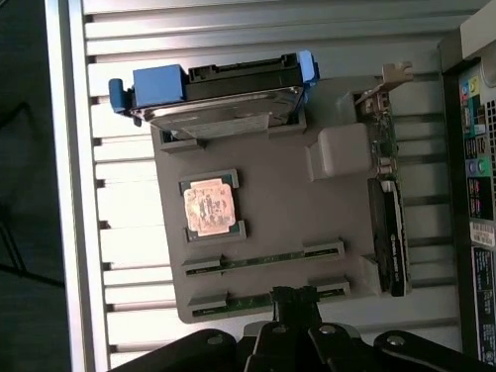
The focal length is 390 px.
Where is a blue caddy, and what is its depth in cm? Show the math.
Location: (156, 87)
Edges: (113, 108), (311, 87)
Apparent span = sqrt((311 - 113)^2 + (108 - 87)^2) = 199 px
Physical span ≈ 11.1 cm
Depth = focal length * physical span / apparent span = 390 * 11.1 / 199 = 21.8 cm
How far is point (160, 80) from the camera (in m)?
0.21
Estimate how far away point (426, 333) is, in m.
0.37
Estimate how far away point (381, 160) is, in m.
0.30
